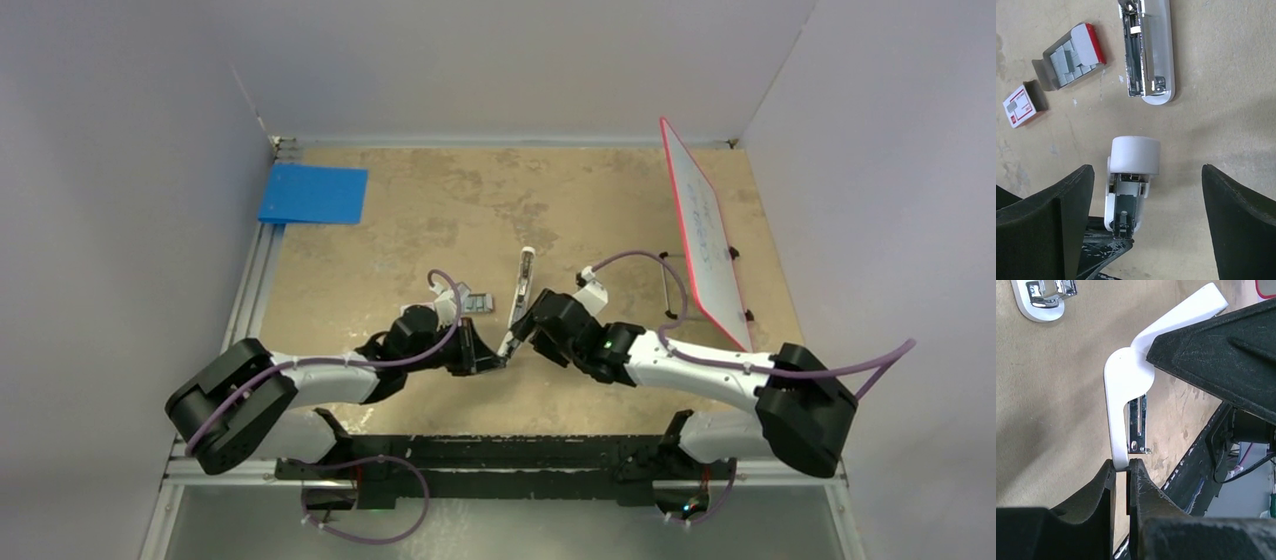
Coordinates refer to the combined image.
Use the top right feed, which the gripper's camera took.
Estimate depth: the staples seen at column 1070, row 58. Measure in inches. Roughly 9.7 inches.
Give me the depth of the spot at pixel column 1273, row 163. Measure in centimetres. Maybe 16.4 centimetres.
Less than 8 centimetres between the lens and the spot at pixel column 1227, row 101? no
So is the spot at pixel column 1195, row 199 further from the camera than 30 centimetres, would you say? no
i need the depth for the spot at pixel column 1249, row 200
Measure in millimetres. The camera is 89 millimetres from the spot at pixel column 1249, row 200.
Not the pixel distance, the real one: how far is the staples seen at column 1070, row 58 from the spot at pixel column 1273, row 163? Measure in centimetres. Estimated: 19.8 centimetres.
